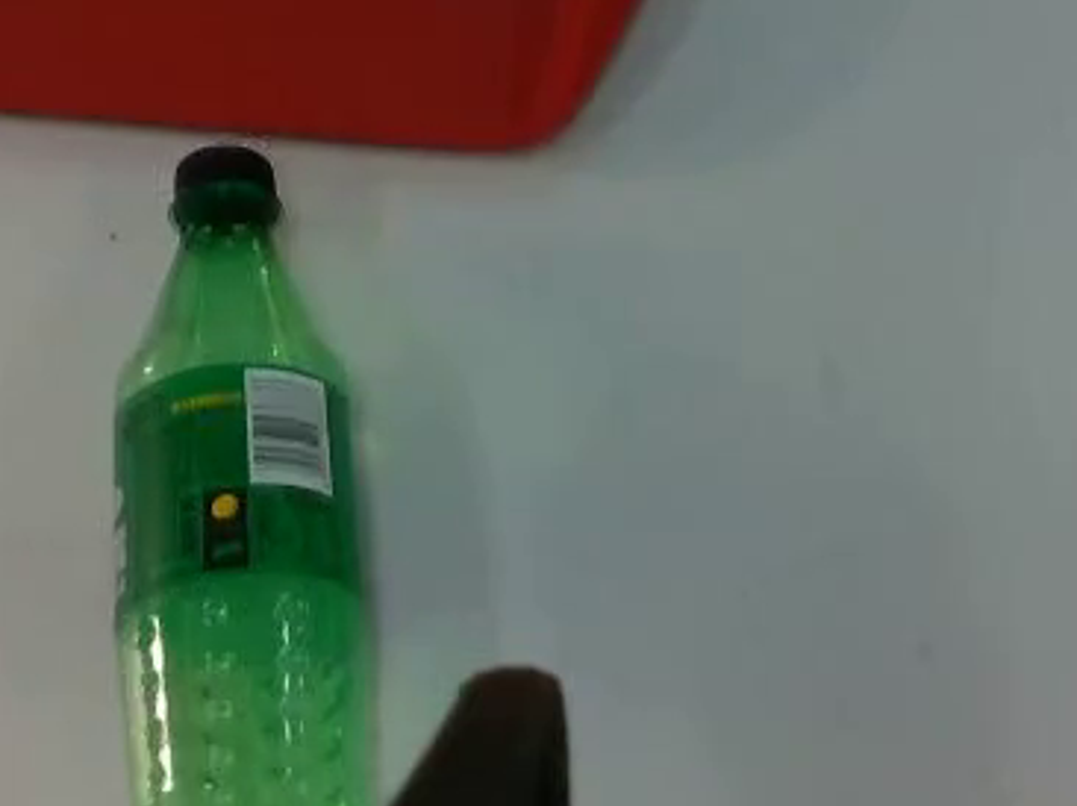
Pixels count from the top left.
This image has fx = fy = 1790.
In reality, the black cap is 2.8 cm wide.
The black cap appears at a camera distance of 51.5 cm.
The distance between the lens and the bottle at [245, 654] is 42.5 cm.
